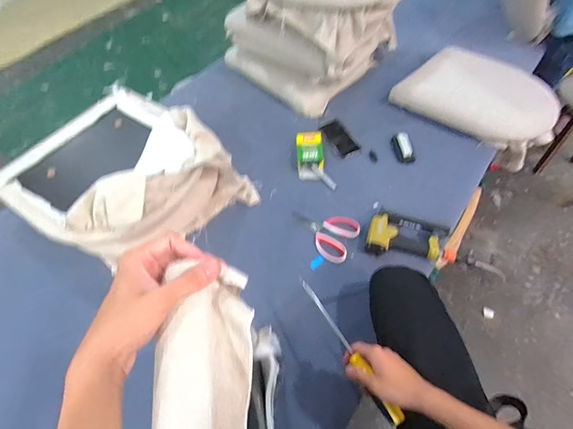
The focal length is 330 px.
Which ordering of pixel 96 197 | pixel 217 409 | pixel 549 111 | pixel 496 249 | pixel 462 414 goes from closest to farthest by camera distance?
pixel 217 409
pixel 462 414
pixel 96 197
pixel 549 111
pixel 496 249

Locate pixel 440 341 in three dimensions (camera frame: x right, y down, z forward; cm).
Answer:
(26.8, 22.2, 57.8)

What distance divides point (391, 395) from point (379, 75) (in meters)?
1.174

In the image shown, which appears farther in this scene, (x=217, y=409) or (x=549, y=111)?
(x=549, y=111)

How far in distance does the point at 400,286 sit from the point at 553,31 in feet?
4.990

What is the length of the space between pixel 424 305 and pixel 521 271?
124.5cm

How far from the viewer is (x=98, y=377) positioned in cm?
26.1

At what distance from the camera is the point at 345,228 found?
87.3 cm

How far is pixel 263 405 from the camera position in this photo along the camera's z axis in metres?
0.612

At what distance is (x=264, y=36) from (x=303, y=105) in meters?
0.265

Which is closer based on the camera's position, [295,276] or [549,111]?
[295,276]

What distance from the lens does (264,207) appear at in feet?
3.067

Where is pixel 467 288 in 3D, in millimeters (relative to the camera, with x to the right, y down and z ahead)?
(828, 337, 1520)

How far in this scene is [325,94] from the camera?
1.110 m

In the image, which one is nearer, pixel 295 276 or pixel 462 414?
pixel 462 414

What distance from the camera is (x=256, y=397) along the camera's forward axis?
61.9 cm

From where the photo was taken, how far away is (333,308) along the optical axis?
0.730 metres

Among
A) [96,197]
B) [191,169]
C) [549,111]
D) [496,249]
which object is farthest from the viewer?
[496,249]

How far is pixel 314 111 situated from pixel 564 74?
142.2 centimetres

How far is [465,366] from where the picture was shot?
0.554 metres

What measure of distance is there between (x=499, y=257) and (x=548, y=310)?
0.284 m

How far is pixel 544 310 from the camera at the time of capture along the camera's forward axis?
4.665 feet

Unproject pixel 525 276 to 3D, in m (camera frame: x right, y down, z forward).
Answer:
(1.092, 0.283, 1.517)
